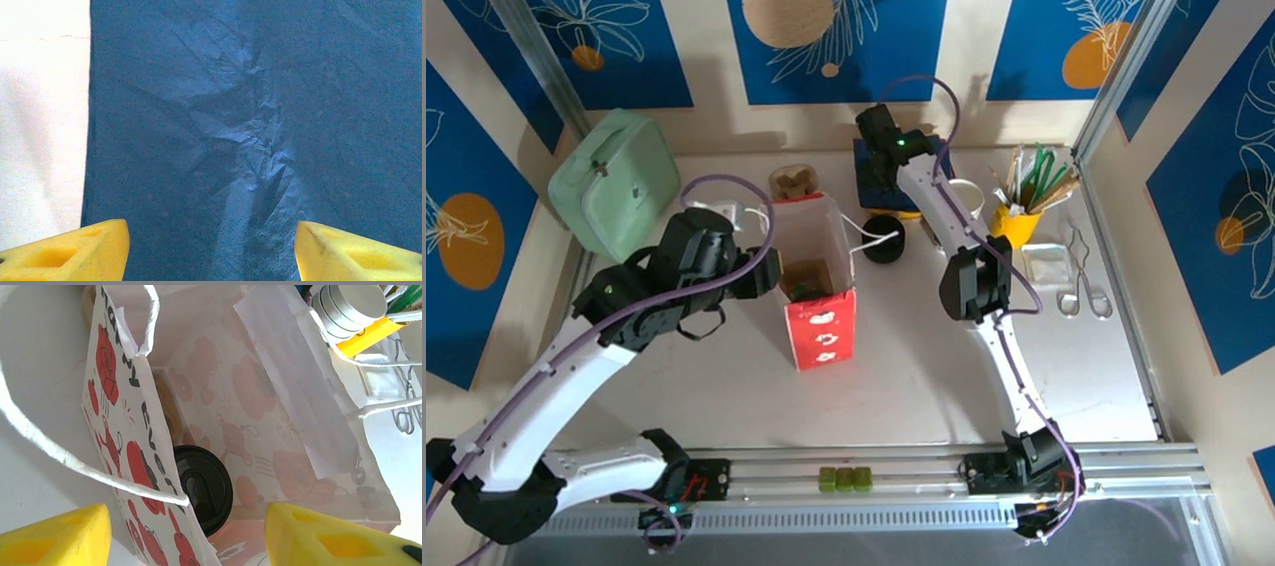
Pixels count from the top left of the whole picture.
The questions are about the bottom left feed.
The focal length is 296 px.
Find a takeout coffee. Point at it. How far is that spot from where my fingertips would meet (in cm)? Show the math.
Where the fingertips would meet: pixel (187, 518), depth ≈ 9.4 cm
Takeout coffee: pixel (204, 488), depth ≈ 29.0 cm
Forward = object depth − fingertip depth = 29.0 − 9.4 = 19.6 cm
Right of the fingertips ≈ 2.0 cm
Down from the fingertips ≈ 4.3 cm
Straight-line distance = √(forward² + right² + down²) = √(19.6² + 2.0² + 4.3²) = 20.2 cm
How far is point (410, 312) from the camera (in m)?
0.44
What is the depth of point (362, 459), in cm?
18.6
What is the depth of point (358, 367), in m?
0.59
